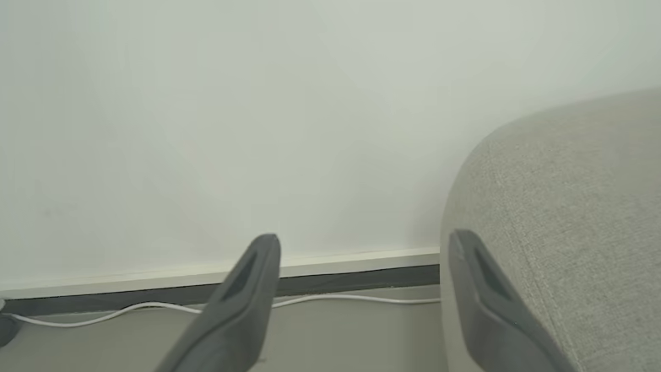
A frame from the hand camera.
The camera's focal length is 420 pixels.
In this image, the depth of pixel (443, 130) is roughly 0.505 metres.
As the crow flies, pixel (164, 148) to pixel (441, 166) is 0.361 metres.
Relative to the camera, pixel (164, 148) sits at a depth of 0.559 metres.
The scene depth at pixel (277, 0) is 0.440 metres.
